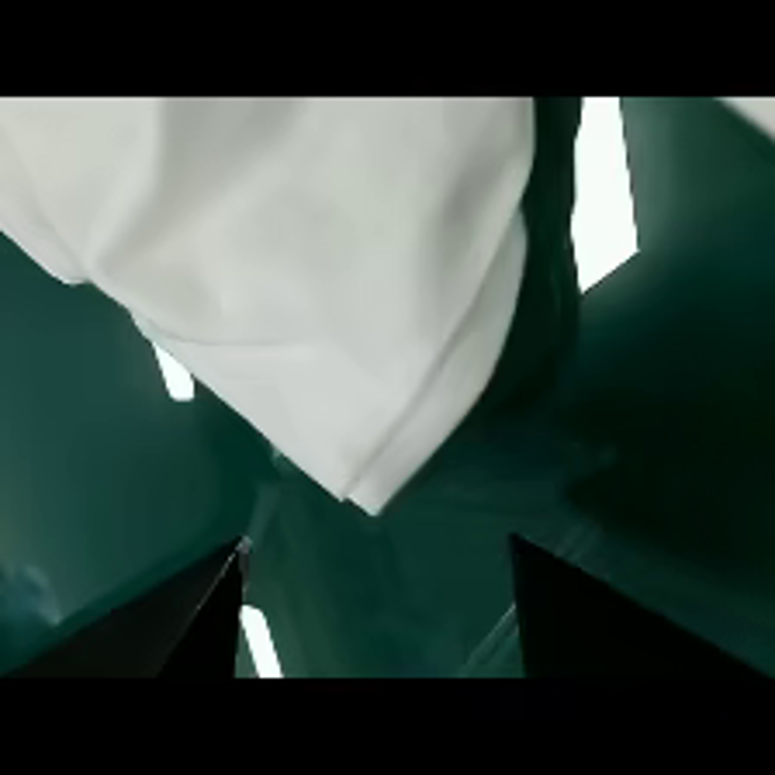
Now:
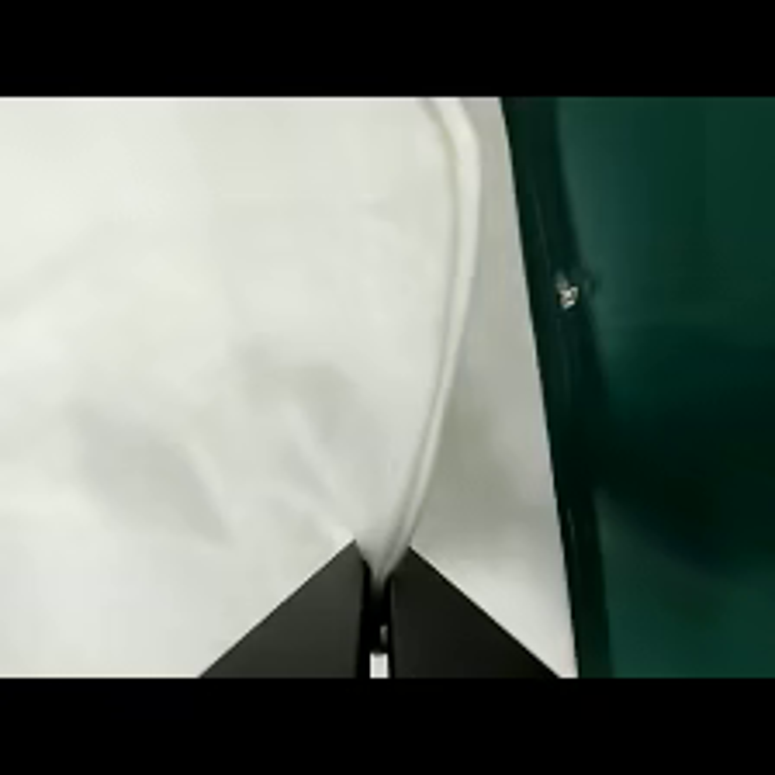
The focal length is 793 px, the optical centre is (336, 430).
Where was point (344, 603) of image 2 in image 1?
on the gripper
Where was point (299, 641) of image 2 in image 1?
on the gripper
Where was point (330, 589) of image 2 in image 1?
on the gripper
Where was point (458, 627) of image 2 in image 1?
on the gripper
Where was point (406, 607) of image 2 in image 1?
on the gripper
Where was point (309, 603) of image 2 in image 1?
on the gripper
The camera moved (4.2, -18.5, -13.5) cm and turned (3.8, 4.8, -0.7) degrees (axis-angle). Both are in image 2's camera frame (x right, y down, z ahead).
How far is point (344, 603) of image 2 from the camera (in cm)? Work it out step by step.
Same point in image 1: it moves with the camera, so can't triangulate
Estimated depth ≈ 15.4 cm
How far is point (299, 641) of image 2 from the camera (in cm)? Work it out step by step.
Same point in image 1: it moves with the camera, so can't triangulate
Estimated depth ≈ 13.7 cm
